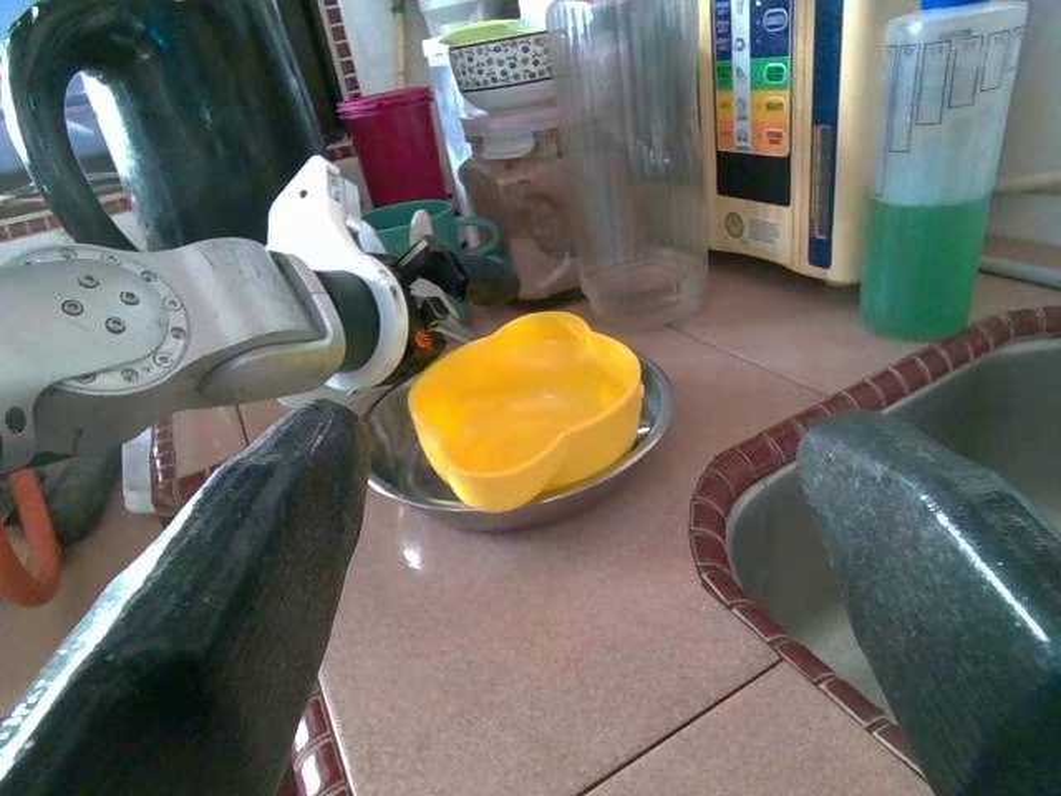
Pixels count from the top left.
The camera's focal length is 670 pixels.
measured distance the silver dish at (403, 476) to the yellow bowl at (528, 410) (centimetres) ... 7.2
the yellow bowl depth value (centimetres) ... 34.2
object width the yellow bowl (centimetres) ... 10.9
